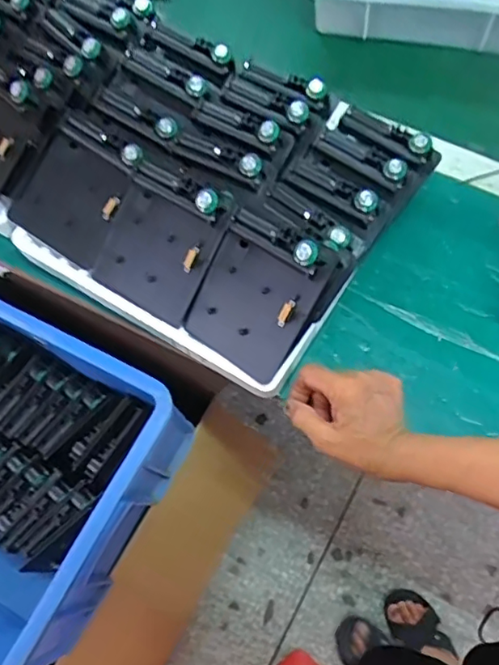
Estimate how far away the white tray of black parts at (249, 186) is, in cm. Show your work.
Endpoints: (69, 109), (353, 271)
Actual span ≈ 32.3 cm
Span in pixels = √((353 - 69)² + (271 - 109)²) = 327 px
Focal length ≈ 580 px
Distance = focal length × actual span / span in pixels = 580 × 32.3 / 327 = 57.3 cm
